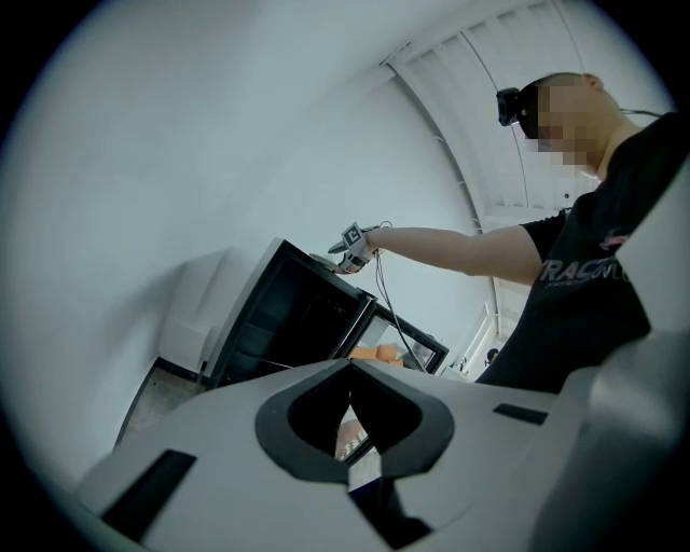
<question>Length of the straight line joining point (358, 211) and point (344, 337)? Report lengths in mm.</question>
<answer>845</answer>
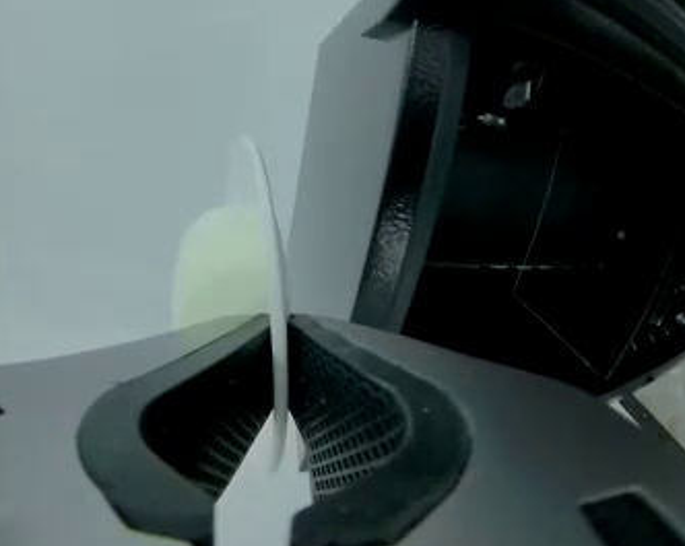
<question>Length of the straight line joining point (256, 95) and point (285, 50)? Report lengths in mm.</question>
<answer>107</answer>
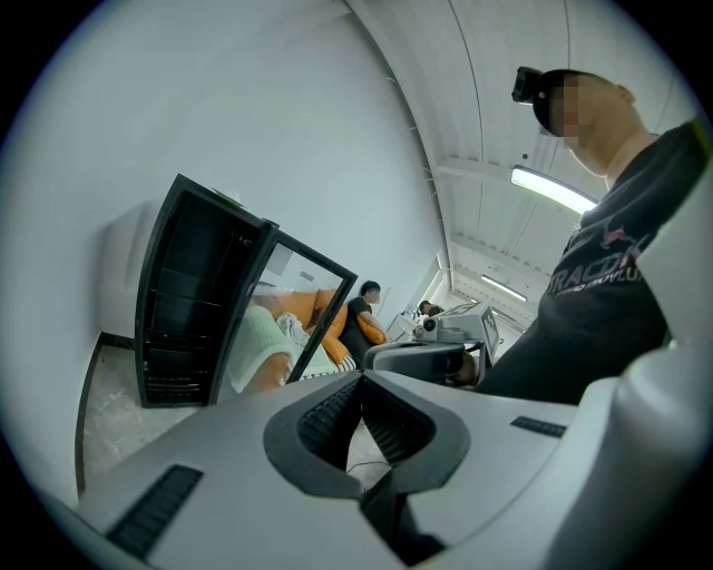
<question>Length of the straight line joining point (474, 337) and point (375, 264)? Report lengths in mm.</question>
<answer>2030</answer>
